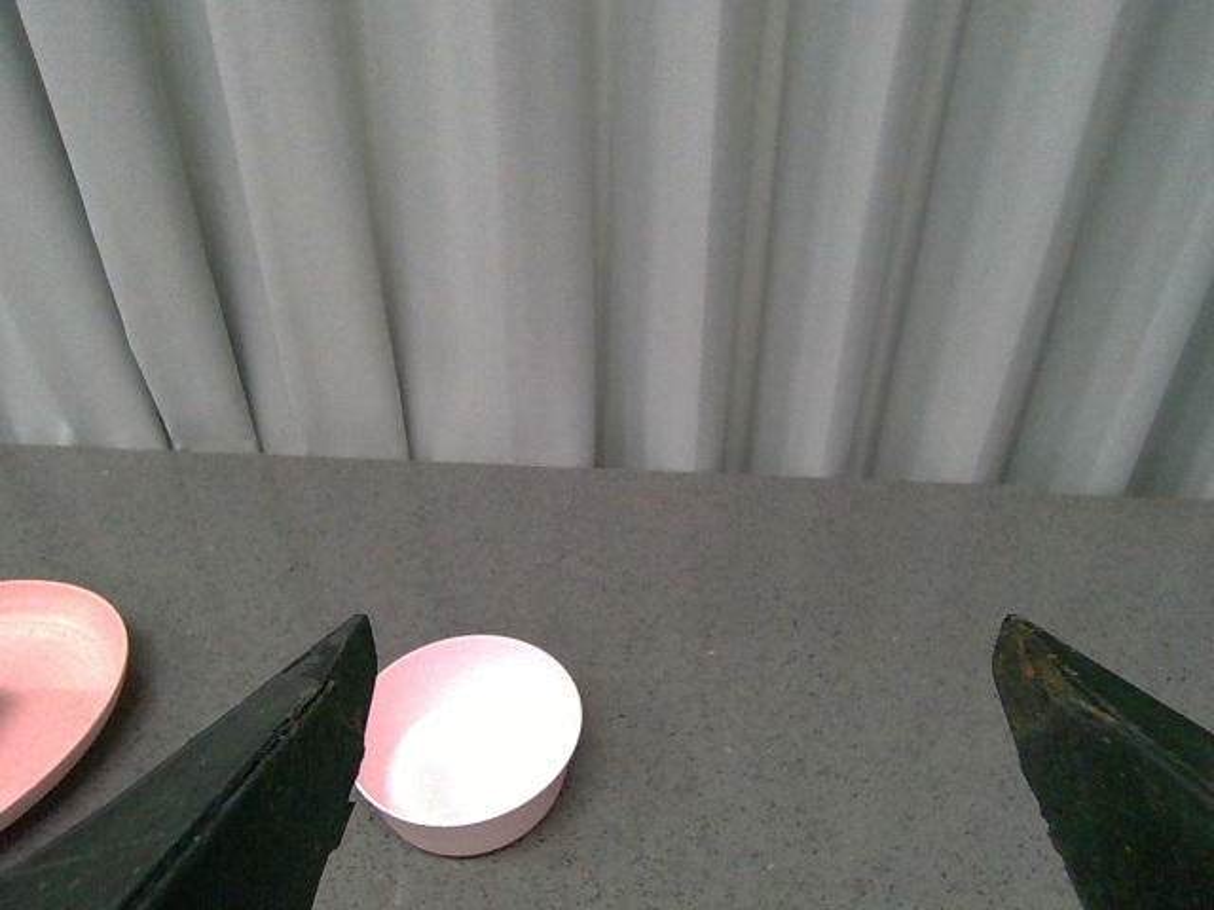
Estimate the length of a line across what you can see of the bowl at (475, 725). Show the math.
True size ≈ 11.9 cm
Edge pixels: (443, 853), (495, 635)
Size in the image = √((495 − 443)² + (853 − 635)²) = 224 px
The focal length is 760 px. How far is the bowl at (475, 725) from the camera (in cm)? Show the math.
Depth = focal length × true size ÷ size in the image = 760 × 11.9 ÷ 224 = 40.4 cm
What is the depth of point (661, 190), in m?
0.58
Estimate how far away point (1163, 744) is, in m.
0.07
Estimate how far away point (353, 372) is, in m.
0.65
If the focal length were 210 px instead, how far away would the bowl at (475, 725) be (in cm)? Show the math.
Depth = focal length × true size ÷ size in the image = 210 × 11.9 ÷ 224 = 11.2 cm
